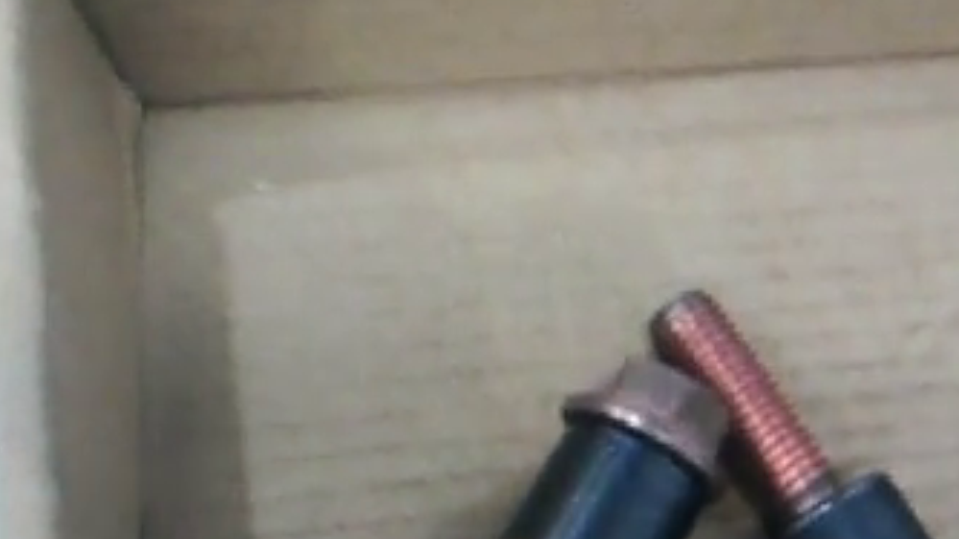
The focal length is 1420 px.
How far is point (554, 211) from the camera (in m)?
0.181
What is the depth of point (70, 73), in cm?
14.9
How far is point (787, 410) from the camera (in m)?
0.167
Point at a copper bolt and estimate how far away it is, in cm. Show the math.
Pixel: (698, 338)
Endpoints: (672, 303), (814, 507)
Size in pixels = sqrt((814 - 672)^2 + (507 - 303)^2) = 249 px
Physical size: about 3.1 cm
Depth = focal length * physical size / size in pixels = 1420 * 3.1 / 249 = 17.7 cm
